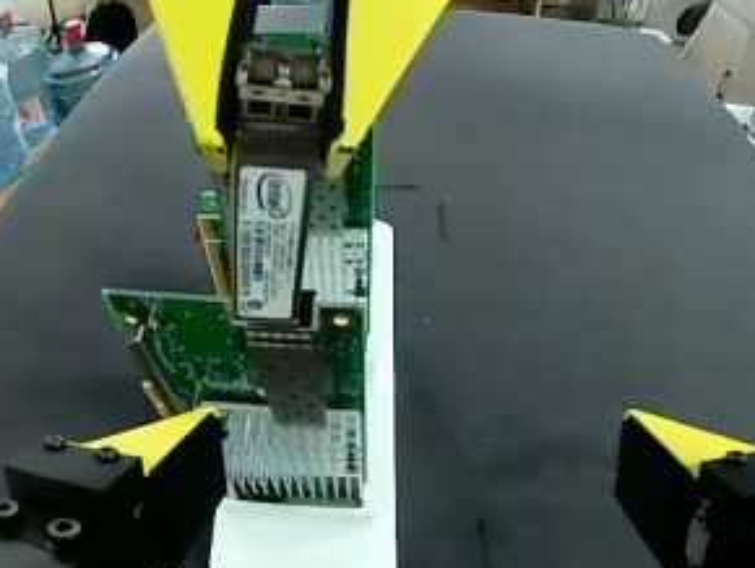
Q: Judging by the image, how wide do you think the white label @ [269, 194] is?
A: 1.3 cm
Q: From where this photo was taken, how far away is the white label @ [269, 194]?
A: 9.9 cm
